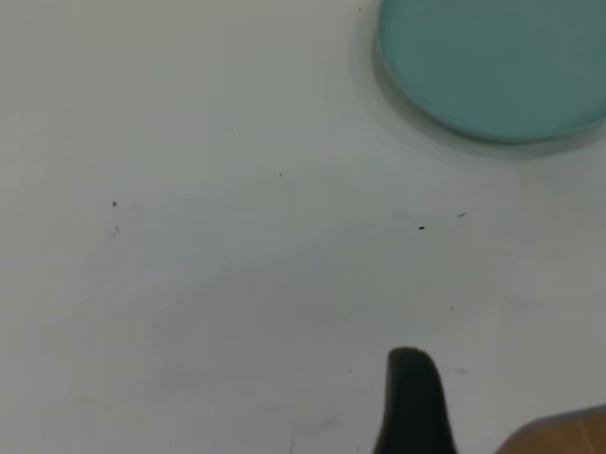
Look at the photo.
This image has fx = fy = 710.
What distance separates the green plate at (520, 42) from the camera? It's roughly 532 millimetres from the lens.
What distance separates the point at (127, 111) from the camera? It's roughly 537 millimetres from the lens.
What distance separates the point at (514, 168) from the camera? It's roughly 486 millimetres from the lens.
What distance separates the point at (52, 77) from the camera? It's roughly 557 millimetres from the lens.
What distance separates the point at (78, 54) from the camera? It's roughly 566 millimetres from the lens.
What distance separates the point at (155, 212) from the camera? It's roughly 496 millimetres from the lens.
